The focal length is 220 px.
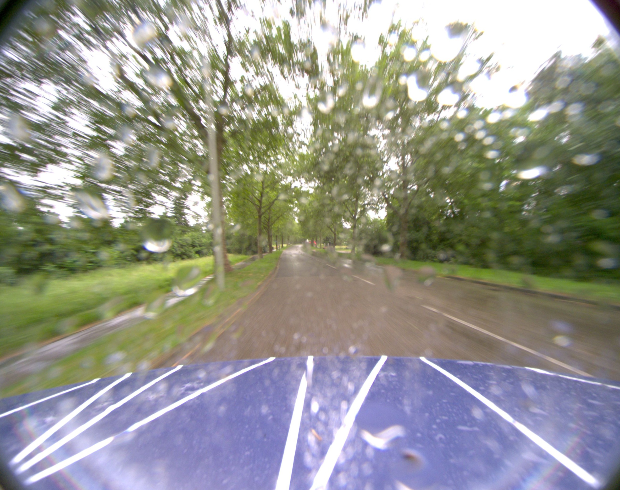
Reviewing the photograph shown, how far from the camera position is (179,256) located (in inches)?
1435

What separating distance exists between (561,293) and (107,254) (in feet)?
108

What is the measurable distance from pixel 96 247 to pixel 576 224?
1935 centimetres

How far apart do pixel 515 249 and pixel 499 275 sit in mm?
9515

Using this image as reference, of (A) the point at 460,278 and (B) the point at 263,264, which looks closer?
(A) the point at 460,278

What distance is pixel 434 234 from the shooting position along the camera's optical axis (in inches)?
1175

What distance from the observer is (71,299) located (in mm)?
10977

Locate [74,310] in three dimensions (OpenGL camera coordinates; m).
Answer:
(-10.65, -2.81, -9.78)

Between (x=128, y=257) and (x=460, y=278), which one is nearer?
(x=460, y=278)

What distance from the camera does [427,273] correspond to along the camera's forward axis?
427 inches

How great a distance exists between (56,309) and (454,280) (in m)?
17.3

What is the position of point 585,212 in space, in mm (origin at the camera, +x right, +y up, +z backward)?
(11880, 1513, -9430)

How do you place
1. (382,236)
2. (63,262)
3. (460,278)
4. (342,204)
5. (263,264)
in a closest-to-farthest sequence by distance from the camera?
(460,278) → (263,264) → (63,262) → (342,204) → (382,236)

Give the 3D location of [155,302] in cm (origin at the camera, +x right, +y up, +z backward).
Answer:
(-941, -333, -1313)

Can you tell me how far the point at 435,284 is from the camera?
411 inches

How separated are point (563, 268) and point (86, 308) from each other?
1026 inches

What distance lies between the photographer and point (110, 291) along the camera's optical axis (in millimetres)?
12884

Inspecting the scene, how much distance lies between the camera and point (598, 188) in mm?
10258

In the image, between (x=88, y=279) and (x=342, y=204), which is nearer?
(x=88, y=279)

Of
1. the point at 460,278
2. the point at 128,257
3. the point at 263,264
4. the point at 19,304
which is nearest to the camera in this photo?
the point at 460,278

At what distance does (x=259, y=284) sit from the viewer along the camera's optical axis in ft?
27.5

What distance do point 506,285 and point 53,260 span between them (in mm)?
31631

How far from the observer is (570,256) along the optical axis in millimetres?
11187
